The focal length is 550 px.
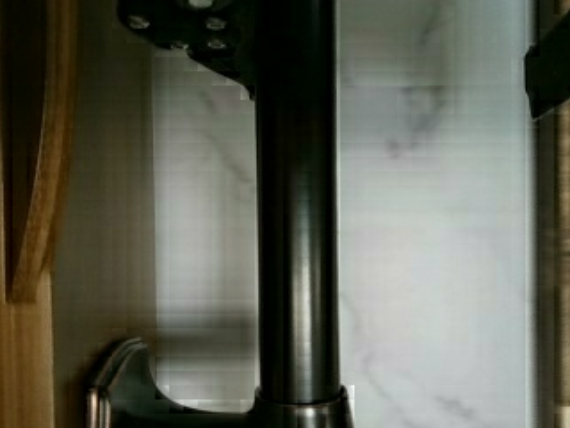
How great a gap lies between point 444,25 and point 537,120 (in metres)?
0.05

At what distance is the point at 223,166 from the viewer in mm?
221

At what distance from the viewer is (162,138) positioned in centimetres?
22.0

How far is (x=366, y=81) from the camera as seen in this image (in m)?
0.22

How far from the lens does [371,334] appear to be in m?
0.22

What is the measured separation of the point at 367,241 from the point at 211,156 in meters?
0.07

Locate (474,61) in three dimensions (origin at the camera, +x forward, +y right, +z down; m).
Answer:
(0.221, 0.076, -0.061)

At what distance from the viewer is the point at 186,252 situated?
0.22 metres

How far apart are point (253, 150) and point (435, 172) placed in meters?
0.07

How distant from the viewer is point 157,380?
222 mm

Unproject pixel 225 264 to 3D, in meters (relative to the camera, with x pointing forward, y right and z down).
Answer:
(0.222, -0.024, 0.021)

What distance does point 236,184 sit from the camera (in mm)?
221

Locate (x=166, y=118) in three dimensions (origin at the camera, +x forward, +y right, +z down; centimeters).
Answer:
(22.0, -4.8, -3.8)

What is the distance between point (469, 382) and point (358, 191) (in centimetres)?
8.9

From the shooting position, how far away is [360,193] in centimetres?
22.2

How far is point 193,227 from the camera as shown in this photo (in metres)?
0.22

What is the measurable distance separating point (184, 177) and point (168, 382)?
83 millimetres
